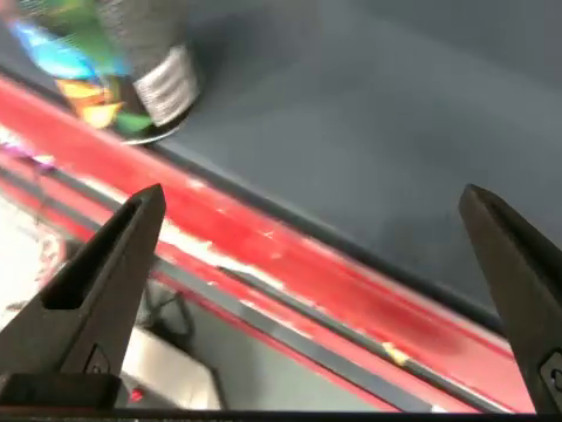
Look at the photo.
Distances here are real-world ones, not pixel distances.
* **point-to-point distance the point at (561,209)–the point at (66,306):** 8.8 inches
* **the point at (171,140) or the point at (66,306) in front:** the point at (66,306)
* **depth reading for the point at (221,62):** 8.8 inches
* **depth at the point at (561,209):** 7.7 inches
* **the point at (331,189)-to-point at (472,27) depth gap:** 1.5 inches
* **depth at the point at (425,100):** 8.5 inches
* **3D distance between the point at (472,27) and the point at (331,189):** 5.6 inches
